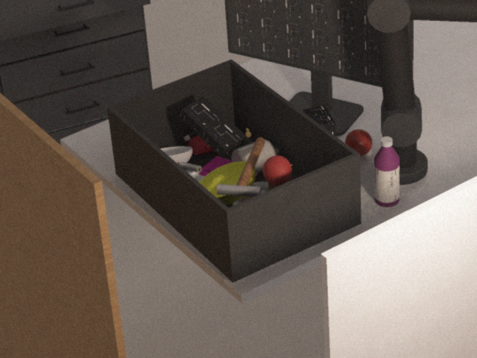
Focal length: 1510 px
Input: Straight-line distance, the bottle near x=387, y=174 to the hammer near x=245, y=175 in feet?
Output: Straight line: 1.2 ft.
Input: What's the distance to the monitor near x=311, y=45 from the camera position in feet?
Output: The monitor near x=311, y=45 sits about 14.0 ft away.
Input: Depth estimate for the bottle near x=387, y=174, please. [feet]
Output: Estimated at 12.9 ft.
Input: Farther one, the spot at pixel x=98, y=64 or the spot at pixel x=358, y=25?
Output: The spot at pixel x=98, y=64 is the more distant one.
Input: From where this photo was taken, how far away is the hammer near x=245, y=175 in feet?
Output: Maybe 12.7 ft.
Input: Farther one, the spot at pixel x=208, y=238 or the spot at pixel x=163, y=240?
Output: The spot at pixel x=163, y=240 sits farther back.
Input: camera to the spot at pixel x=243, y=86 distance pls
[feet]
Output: Roughly 13.8 ft from the viewpoint.
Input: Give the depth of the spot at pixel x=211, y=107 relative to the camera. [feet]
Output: 13.6 ft.
